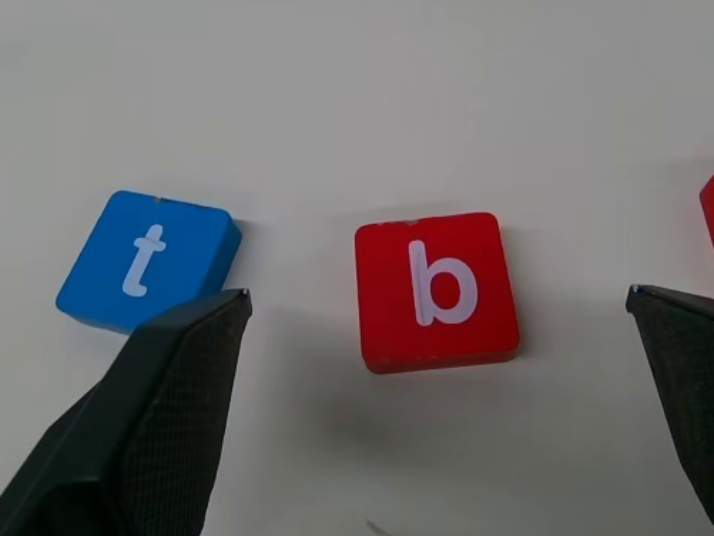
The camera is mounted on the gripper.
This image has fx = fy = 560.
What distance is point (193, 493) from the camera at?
The depth is 76 mm.
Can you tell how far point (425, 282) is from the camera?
Close to 123 mm.
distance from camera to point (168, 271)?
Around 132 mm.
